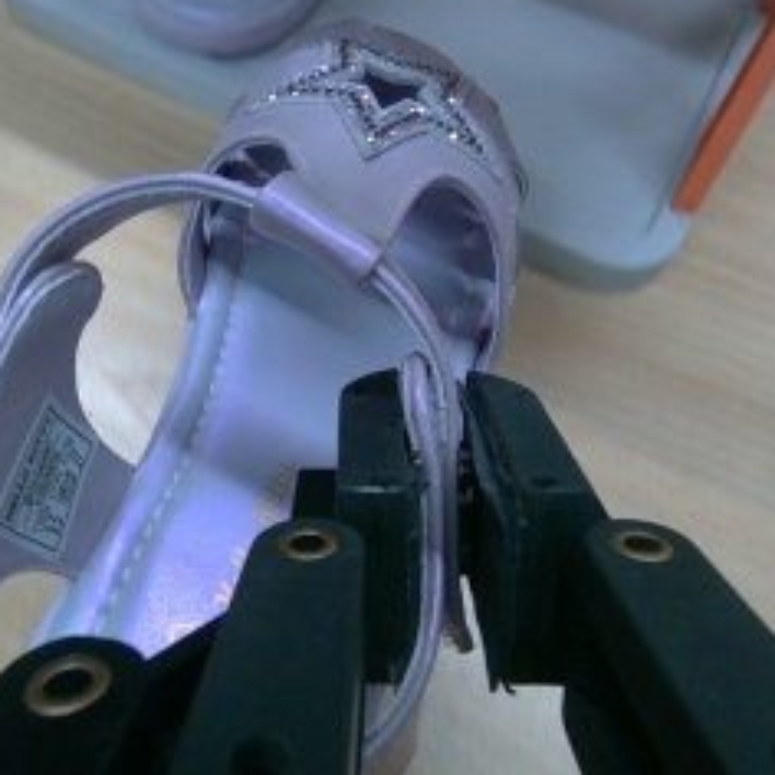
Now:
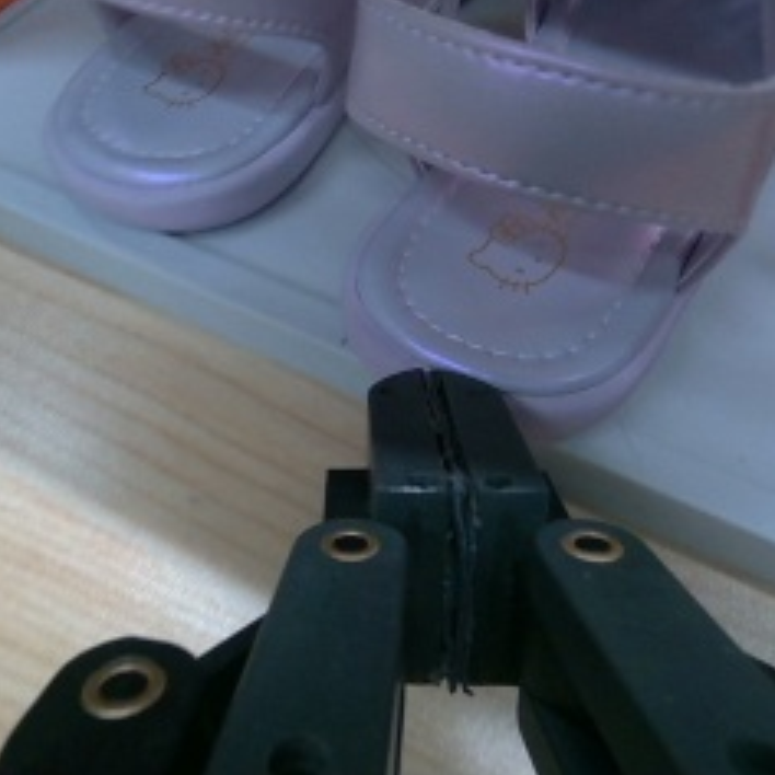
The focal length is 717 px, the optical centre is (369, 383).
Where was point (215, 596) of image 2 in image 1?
hidden
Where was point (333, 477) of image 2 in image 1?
on the gripper
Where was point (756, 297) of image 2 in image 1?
[573, 122]
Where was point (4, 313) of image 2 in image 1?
[96, 103]
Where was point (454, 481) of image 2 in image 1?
on the gripper
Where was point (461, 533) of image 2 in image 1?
on the gripper
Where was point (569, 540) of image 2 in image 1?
on the gripper
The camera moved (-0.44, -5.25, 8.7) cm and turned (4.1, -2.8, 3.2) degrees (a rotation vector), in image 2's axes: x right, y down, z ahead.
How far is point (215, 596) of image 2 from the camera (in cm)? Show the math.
Match in image 1: hidden, so can't triangulate
Estimated depth ~ 11.5 cm
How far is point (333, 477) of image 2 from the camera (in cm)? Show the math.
Match in image 1: it moves with the camera, so can't triangulate
Estimated depth ~ 9.0 cm
